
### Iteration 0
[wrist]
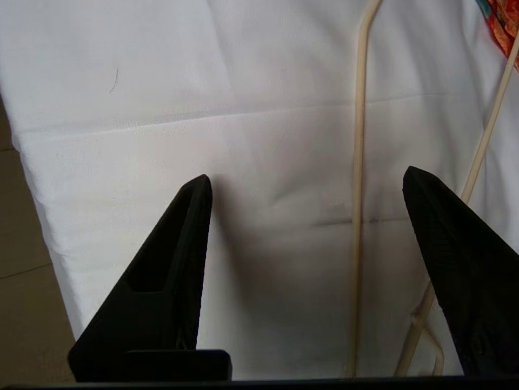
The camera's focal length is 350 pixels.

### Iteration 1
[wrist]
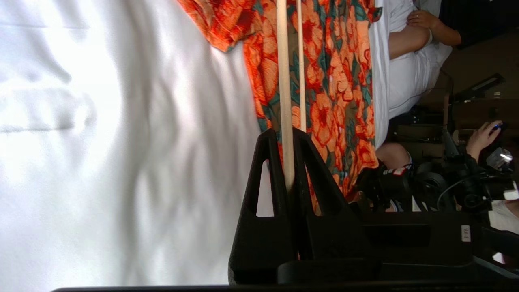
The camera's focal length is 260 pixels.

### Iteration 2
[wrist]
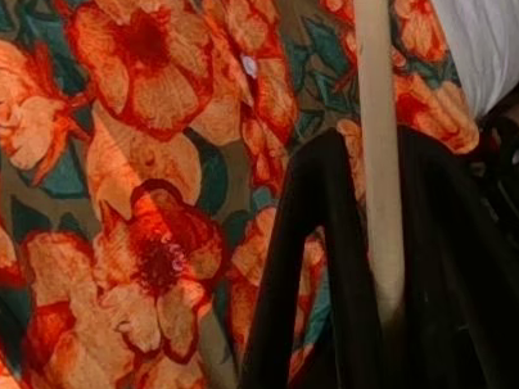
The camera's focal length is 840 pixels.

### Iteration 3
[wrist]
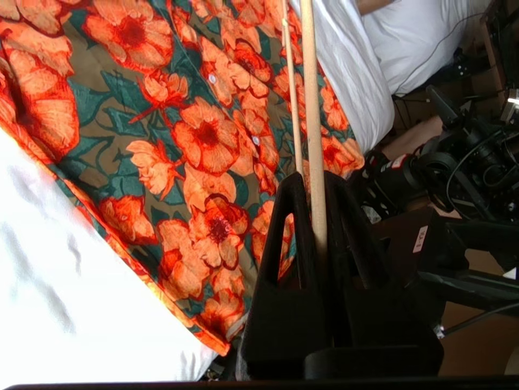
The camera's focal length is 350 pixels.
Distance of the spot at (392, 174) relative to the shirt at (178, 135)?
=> Approximately 44.9 centimeters
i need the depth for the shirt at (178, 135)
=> Approximately 43.8 centimeters
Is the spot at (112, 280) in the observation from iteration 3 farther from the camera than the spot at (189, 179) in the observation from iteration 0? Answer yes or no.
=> Yes
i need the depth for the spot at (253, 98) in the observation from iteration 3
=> Approximately 54.2 centimeters
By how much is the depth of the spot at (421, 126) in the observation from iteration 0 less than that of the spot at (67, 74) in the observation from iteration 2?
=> 26.3 centimeters
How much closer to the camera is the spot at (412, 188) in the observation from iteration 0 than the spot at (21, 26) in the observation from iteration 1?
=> 2.0 centimeters
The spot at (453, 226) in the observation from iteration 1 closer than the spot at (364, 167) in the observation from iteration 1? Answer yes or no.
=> Yes
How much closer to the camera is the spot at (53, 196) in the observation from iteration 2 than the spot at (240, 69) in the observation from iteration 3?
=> 9.1 centimeters
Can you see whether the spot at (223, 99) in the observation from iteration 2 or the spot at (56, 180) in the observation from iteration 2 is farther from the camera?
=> The spot at (223, 99) in the observation from iteration 2
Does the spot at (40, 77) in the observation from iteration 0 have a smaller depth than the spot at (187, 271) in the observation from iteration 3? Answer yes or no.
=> Yes
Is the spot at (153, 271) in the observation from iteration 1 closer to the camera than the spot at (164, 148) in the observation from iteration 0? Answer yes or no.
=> No
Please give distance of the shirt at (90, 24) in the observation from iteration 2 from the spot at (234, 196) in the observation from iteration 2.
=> Approximately 13.8 centimeters
